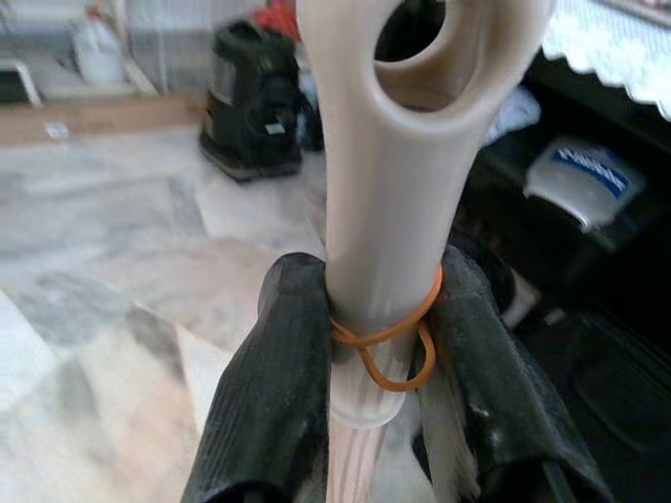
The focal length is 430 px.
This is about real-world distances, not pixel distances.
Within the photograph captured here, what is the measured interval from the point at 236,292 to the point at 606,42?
90.6 centimetres

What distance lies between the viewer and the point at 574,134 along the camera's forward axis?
896mm

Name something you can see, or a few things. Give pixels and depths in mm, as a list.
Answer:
- cream broom handle (390,210): 63 mm

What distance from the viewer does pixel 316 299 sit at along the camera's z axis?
0.072 m

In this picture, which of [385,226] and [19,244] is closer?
[385,226]

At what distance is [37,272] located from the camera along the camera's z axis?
97.7 centimetres

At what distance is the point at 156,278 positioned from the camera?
1.038m

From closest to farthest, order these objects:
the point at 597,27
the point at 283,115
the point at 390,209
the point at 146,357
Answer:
the point at 390,209
the point at 597,27
the point at 146,357
the point at 283,115

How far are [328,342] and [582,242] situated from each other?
0.863 m

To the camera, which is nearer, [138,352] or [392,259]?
[392,259]

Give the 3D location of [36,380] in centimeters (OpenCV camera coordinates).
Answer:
(-58.9, 25.4, 83.0)

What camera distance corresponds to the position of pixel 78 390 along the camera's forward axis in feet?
2.738

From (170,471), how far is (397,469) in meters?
0.437

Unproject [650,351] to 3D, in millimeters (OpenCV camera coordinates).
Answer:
(679, 221, 930)

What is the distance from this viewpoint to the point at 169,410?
0.847m

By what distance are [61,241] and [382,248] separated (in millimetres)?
1201

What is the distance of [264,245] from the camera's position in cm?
118.5

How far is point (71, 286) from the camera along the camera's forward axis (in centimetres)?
97.4
